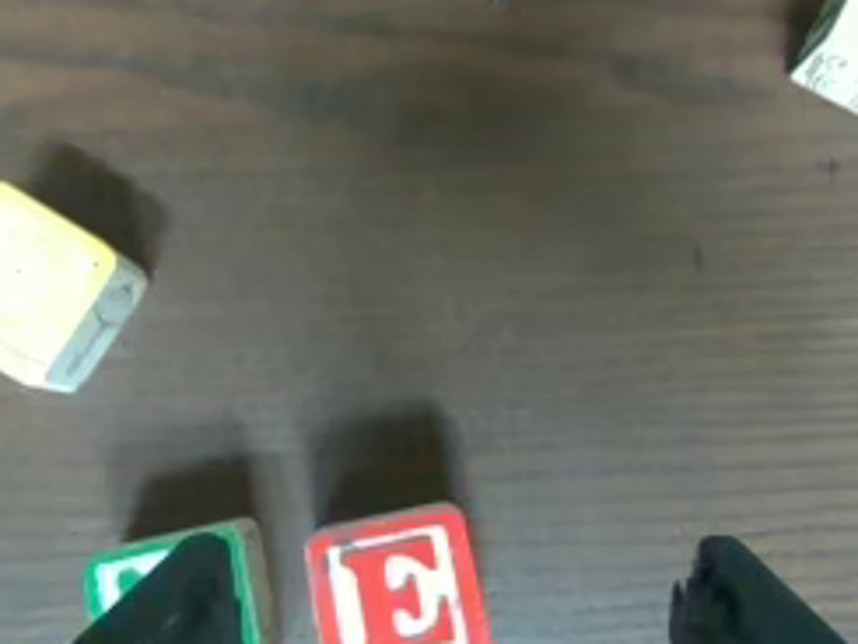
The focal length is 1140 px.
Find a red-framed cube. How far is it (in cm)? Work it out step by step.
Position in the image: (407, 642)
Opposite edges: (317, 620), (478, 586)
Apparent size = √((478 - 317)² + (620 - 586)²) = 165 px
Physical size ≈ 3.0 cm
Depth = focal length × physical size / apparent size = 1140 × 3.0 / 165 = 20.7 cm
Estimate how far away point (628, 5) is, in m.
0.266
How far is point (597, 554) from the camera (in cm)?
23.9
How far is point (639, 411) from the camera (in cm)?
24.6
